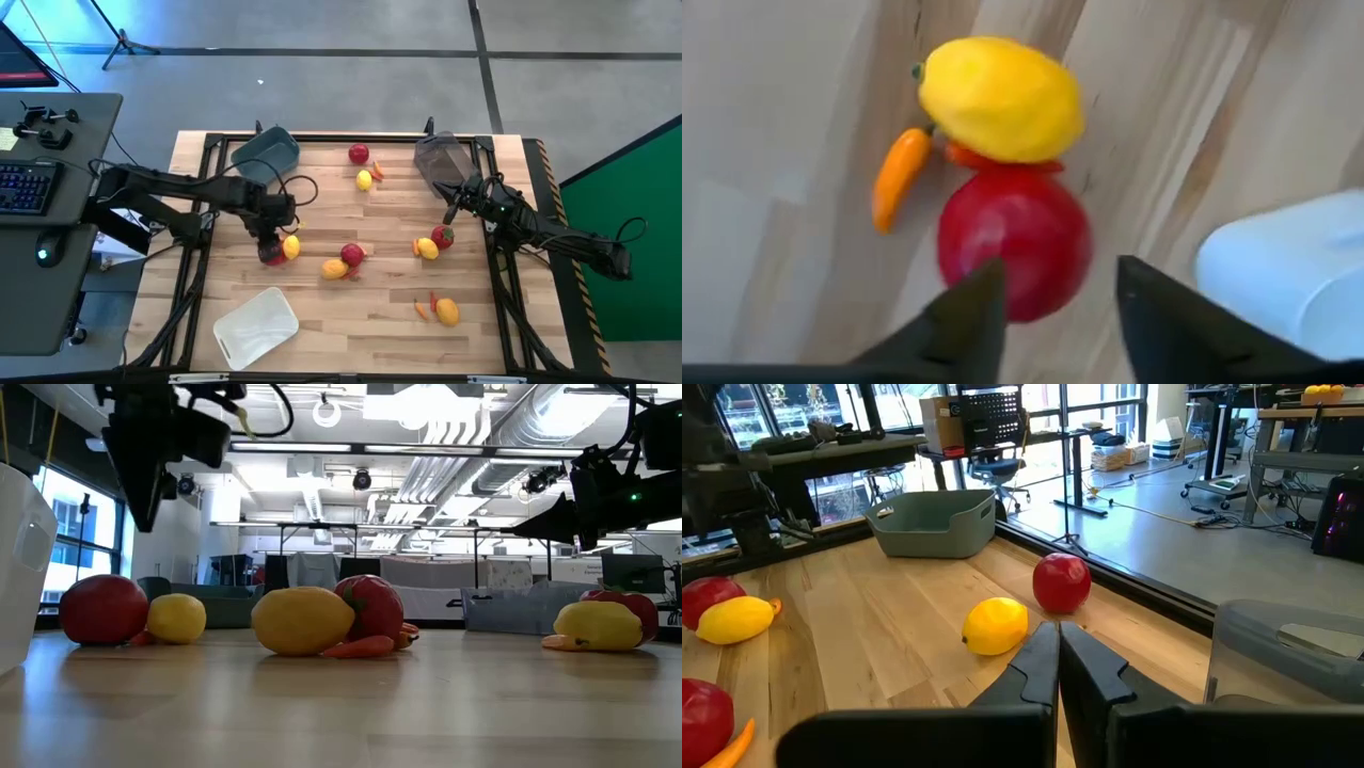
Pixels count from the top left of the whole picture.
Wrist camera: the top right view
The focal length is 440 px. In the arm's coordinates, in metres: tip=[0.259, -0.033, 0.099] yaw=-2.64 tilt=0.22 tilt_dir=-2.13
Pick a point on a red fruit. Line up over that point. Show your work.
Red fruit: at (1013, 245)
Where the gripper would land: (1020, 211)
Offset right in the image ≈ -0.004 m
Offset up in the image ≈ -0.012 m
Image right, in the arm's axes = (cos(yaw), sin(yaw)) = (cos(-2.64), sin(-2.64)) = (-0.877, -0.481)
Image up, in the arm's axes = (-sin(yaw), cos(yaw)) = (0.481, -0.877)
Move = offset right × image right + offset up × image up = -0.004 × (-0.877, -0.481) + (-0.012) × (0.481, -0.877) = (-0.002, 0.012) m
Target = tip + move = (0.259, -0.033) + (-0.002, 0.012) = (0.257, -0.021) m
Length of the move = √((-0.002)² + 0.012²) = 0.012 m
Lined up to begin with (within 0.02 m)? 0.012 < 0.02, so yes
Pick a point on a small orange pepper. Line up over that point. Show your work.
Small orange pepper: at (899, 178)
Where the gripper would land: (1020, 211)
Offset right in the image ≈ -0.048 m
Offset up in the image ≈ 0.008 m
Image right, in the arm's axes = (cos(yaw), sin(yaw)) = (cos(-2.64), sin(-2.64)) = (-0.877, -0.481)
Image up, in the arm's axes = (-sin(yaw), cos(yaw)) = (0.481, -0.877)
Move = offset right × image right + offset up × image up = -0.048 × (-0.877, -0.481) + 0.008 × (0.481, -0.877) = (0.046, 0.016) m
Target = tip + move = (0.259, -0.033) + (0.046, 0.016) = (0.305, -0.017) m
Length of the move = √(0.046² + 0.016²) = 0.049 m
Lined up to begin with (within 0.02 m)? 0.049 ≥ 0.02, so no
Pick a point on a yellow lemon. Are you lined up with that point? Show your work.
Yellow lemon: at (999, 97)
Where the gripper would land: (1020, 211)
Offset right in the image ≈ -0.007 m
Offset up in the image ≈ 0.044 m
Image right, in the arm's axes = (cos(yaw), sin(yaw)) = (cos(-2.64), sin(-2.64)) = (-0.877, -0.481)
Image up, in the arm's axes = (-sin(yaw), cos(yaw)) = (0.481, -0.877)
Move = offset right × image right + offset up × image up = -0.007 × (-0.877, -0.481) + 0.044 × (0.481, -0.877) = (0.027, -0.035) m
Target = tip + move = (0.259, -0.033) + (0.027, -0.035) = (0.286, -0.068) m
Length of the move = √(0.027² + (-0.035)²) = 0.044 m
Lined up (within 0.02 m)? 0.044 ≥ 0.02, so no
